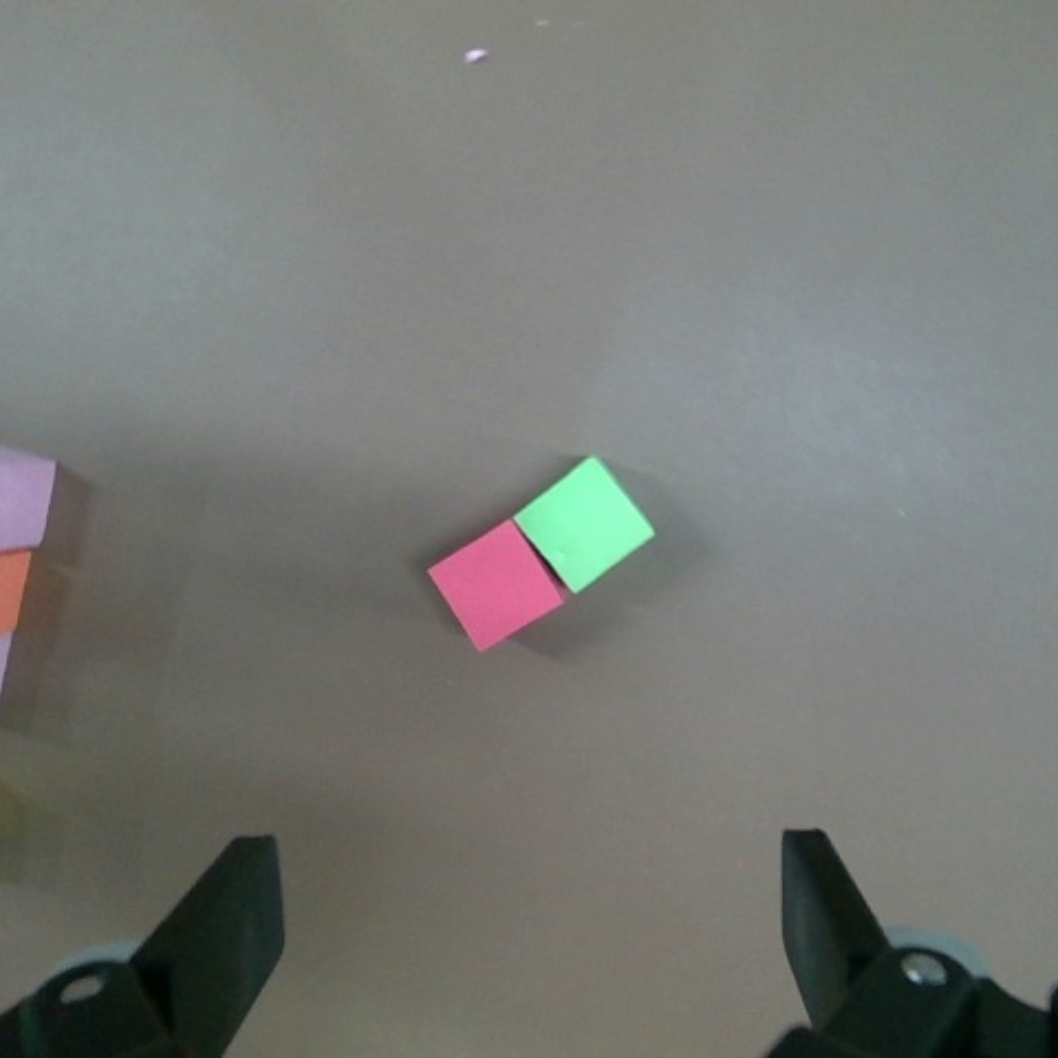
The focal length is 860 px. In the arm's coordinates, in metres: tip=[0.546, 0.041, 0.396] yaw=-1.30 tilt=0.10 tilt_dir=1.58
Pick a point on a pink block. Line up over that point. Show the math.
Pink block: pixel (492, 583)
Where the gripper would land: (624, 568)
Error right in the picture ≈ -0.075 m
Error up in the picture ≈ 0.000 m
Picture right, in the arm's axes = (cos(yaw), sin(yaw)) = (cos(-1.30), sin(-1.30)) = (0.267, -0.964)
Picture up, in the arm's axes = (-sin(yaw), cos(yaw)) = (0.964, 0.267)
Move = error right * picture right + error up * picture up = -0.075 * (0.267, -0.964) + 0.000 * (0.964, 0.267) = (-0.020, 0.072) m
Goal = tip + move = (0.546, 0.041) + (-0.020, 0.072) = (0.526, 0.113) m
Length of the move = sqrt((-0.020)^2 + 0.072^2) = 0.075 m
Lined up before moving (within 0.02 m)? 0.075 >= 0.02, so no
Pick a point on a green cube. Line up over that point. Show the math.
Green cube: pixel (587, 527)
Where the gripper would land: (624, 568)
Error right in the picture ≈ -0.019 m
Error up in the picture ≈ 0.032 m
Picture right, in the arm's axes = (cos(yaw), sin(yaw)) = (cos(-1.30), sin(-1.30)) = (0.267, -0.964)
Picture up, in the arm's axes = (-sin(yaw), cos(yaw)) = (0.964, 0.267)
Move = error right * picture right + error up * picture up = -0.019 * (0.267, -0.964) + 0.032 * (0.964, 0.267) = (0.026, 0.027) m
Goal = tip + move = (0.546, 0.041) + (0.026, 0.027) = (0.572, 0.068) m
Length of the move = sqrt(0.026^2 + 0.027^2) = 0.037 m
Lined up before moving (within 0.02 m)? 0.037 >= 0.02, so no
